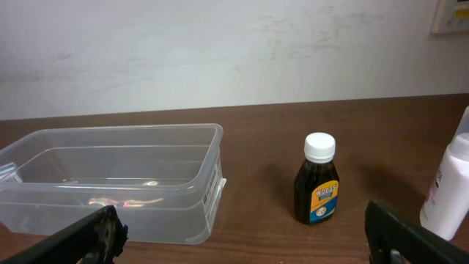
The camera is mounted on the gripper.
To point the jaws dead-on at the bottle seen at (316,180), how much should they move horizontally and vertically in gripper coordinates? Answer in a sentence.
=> The sideways and vertical offset from the gripper's axis to the bottle seen at (316,180) is 8.9 centimeters right and 8.2 centimeters down.
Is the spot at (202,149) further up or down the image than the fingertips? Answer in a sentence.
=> The spot at (202,149) is further up in the image.
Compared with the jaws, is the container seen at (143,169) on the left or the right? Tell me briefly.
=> Hmm, left.
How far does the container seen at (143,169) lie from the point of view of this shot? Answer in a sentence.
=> The container seen at (143,169) sits about 39.0 centimeters away.
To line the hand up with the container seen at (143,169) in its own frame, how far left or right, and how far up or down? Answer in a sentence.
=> To center the container seen at (143,169) on the tool axis, the gripper moves 14.7 centimeters left and 14.8 centimeters down.
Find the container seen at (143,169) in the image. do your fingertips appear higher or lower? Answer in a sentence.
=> In the image, the fingertips appear lower than the container seen at (143,169).
